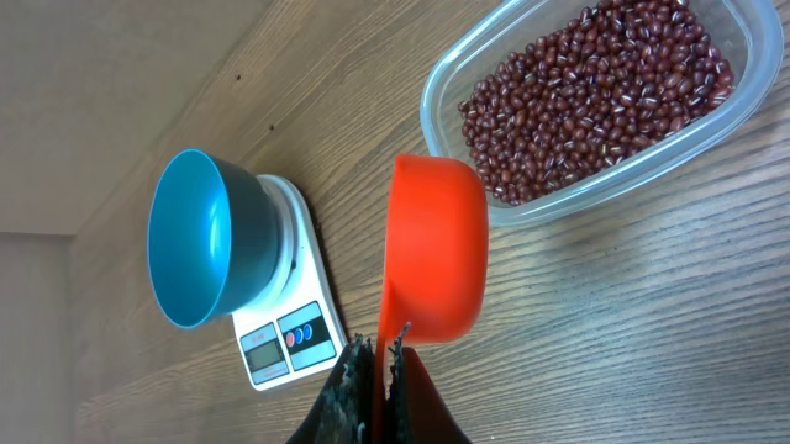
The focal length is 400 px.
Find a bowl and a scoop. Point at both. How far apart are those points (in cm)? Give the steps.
Bowl: pixel (212, 221), depth ≈ 44.9 cm
Scoop: pixel (437, 217), depth ≈ 10.2 cm
Difference across the image ≈ 21.3 cm
Depth difference = 44.9 − 10.2 = 34.7 cm
Total distance = √(difference across the image² + depth difference²) = √(21.3² + 34.7²) = 40.7 cm
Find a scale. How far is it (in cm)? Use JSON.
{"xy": [286, 324], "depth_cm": 40.0}
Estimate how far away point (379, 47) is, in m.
0.375
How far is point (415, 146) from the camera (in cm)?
34.3
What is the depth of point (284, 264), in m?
0.385
